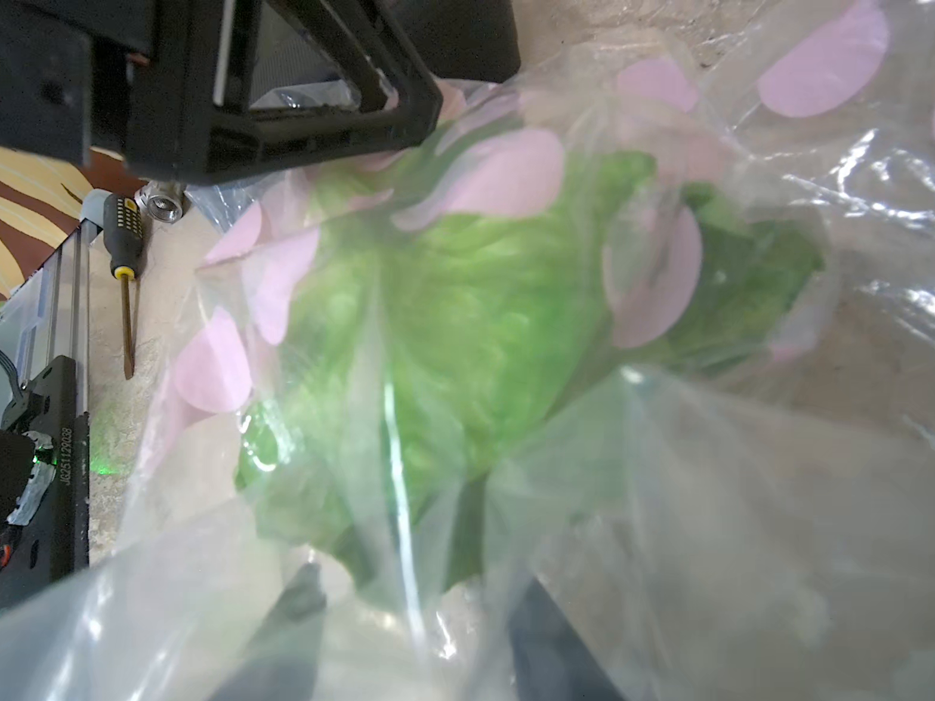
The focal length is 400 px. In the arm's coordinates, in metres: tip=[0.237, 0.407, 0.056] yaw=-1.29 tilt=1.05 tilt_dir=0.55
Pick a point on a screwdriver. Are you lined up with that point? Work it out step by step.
Screwdriver: at (122, 248)
Going straight down, the gripper lands at: (471, 592)
Error right in the image ≈ -0.279 m
Error up in the image ≈ 0.234 m
Image right, in the arm's axes = (cos(yaw), sin(yaw)) = (cos(-1.29), sin(-1.29)) = (0.277, -0.961)
Image up, in the arm's axes = (-sin(yaw), cos(yaw)) = (0.961, 0.277)
Move = error right * image right + error up * image up = -0.279 * (0.277, -0.961) + 0.234 * (0.961, 0.277) = (0.148, 0.333) m
New position = tip + move = (0.237, 0.407) + (0.148, 0.333) = (0.385, 0.740) m
Distance to move = sqrt(0.148^2 + 0.333^2) = 0.364 m
Lined up (within 0.02 m)? 0.364 >= 0.02, so no
